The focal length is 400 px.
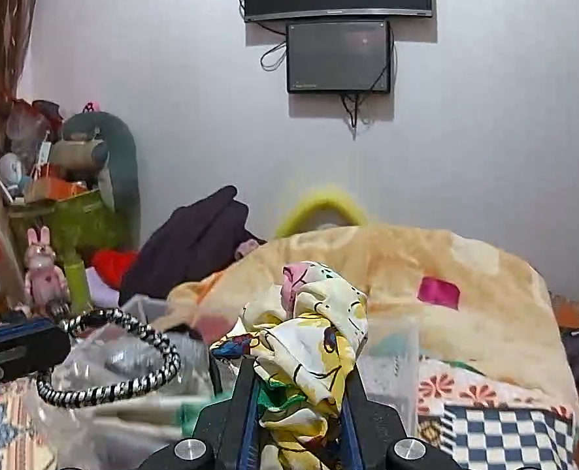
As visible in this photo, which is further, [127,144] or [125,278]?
[127,144]

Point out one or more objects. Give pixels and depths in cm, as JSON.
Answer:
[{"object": "patterned sheet", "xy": [500, 423], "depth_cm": 27.2}, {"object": "yellow floral scrunchie", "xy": [305, 359], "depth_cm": 10.3}]

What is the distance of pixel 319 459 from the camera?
9.5 centimetres

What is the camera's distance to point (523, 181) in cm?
141.4

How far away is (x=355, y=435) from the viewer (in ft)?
0.274

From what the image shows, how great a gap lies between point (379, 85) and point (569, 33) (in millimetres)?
851

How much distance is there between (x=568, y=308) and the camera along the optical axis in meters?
1.290

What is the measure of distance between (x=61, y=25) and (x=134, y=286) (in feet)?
5.691

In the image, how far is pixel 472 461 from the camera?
0.244m

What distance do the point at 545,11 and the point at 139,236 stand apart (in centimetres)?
211.9

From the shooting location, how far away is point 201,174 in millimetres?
1769

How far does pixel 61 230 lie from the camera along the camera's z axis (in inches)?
57.69

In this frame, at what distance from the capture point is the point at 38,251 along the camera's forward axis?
102.0cm

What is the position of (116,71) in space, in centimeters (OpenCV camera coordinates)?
(-82.9, -80.9, 172.2)

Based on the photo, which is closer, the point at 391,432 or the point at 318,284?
the point at 391,432

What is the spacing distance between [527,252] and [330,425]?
1702mm

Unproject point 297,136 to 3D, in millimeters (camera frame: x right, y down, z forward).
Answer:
(30, -401, 1615)
